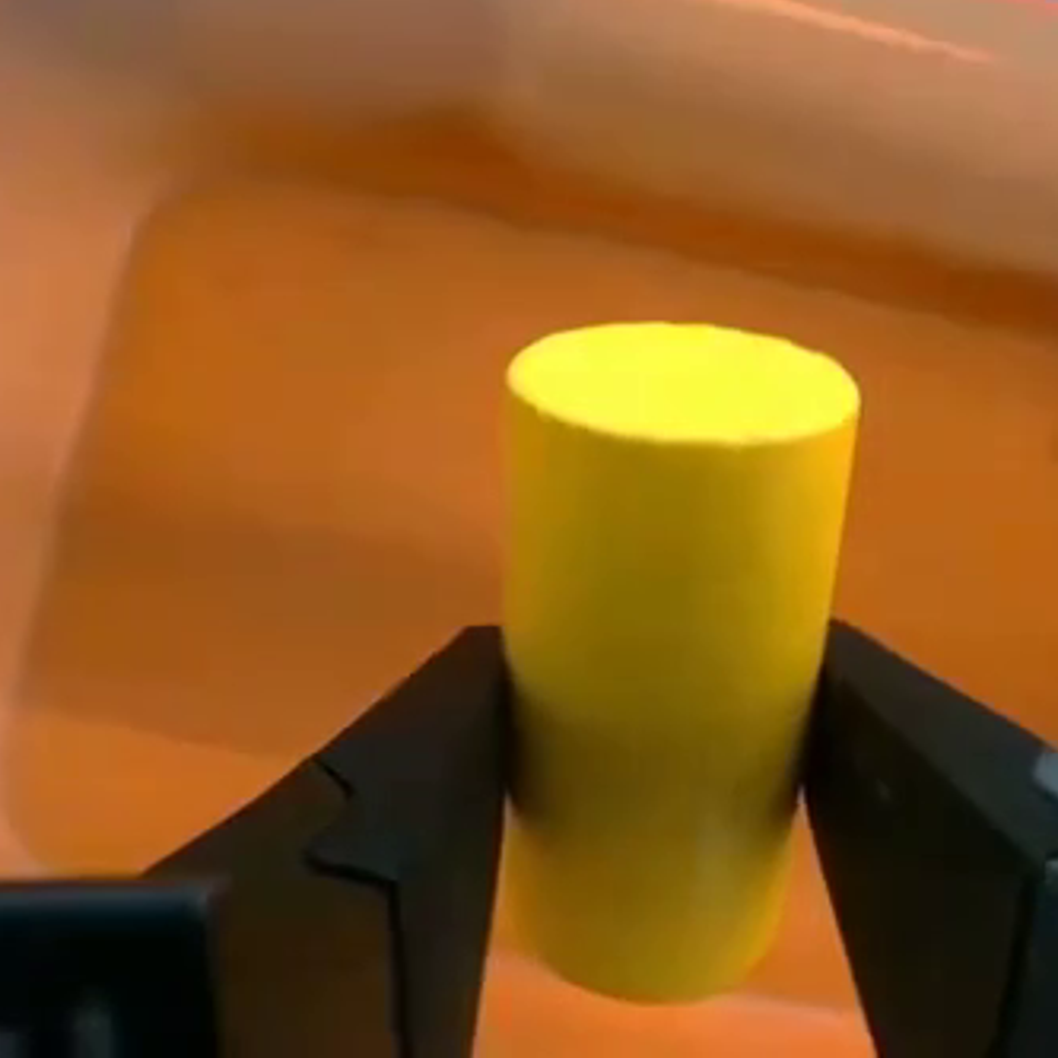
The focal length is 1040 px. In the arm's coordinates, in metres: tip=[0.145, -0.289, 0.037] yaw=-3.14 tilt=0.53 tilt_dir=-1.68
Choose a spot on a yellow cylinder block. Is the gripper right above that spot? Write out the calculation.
Yellow cylinder block: pixel (671, 630)
Going straight down, the gripper lands at: (657, 666)
Error right in the image ~ -0.004 m
Error up in the image ~ 0.003 m
Image right, in the arm's axes = (cos(yaw), sin(yaw)) = (cos(-3.14), sin(-3.14)) = (-1.000, -0.002)
Image up, in the arm's axes = (-sin(yaw), cos(yaw)) = (0.002, -1.000)
Move = error right * image right + error up * image up = -0.004 * (-1.000, -0.002) + 0.003 * (0.002, -1.000) = (0.004, -0.003) m
New position = tip + move = (0.145, -0.289) + (0.004, -0.003) = (0.149, -0.292) m
Length of the move = sqrt(0.004**2 + (-0.003)**2) = 0.005 m
Lined up (within 0.02 m)? 0.005 < 0.02, so yes
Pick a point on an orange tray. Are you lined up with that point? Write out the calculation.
Orange tray: pixel (157, 459)
Going straight down, the gripper lands at: (657, 666)
Error right in the image ~ -0.069 m
Error up in the image ~ 0.030 m
Image right, in the arm's axes = (cos(yaw), sin(yaw)) = (cos(-3.14), sin(-3.14)) = (-1.000, -0.002)
Image up, in the arm's axes = (-sin(yaw), cos(yaw)) = (0.002, -1.000)
Move = error right * image right + error up * image up = -0.069 * (-1.000, -0.002) + 0.030 * (0.002, -1.000) = (0.069, -0.030) m
New position = tip + move = (0.145, -0.289) + (0.069, -0.030) = (0.214, -0.319) m
Length of the move = sqrt(0.069**2 + (-0.030)**2) = 0.075 m
Lined up (within 0.02 m)? 0.075 >= 0.02, so no
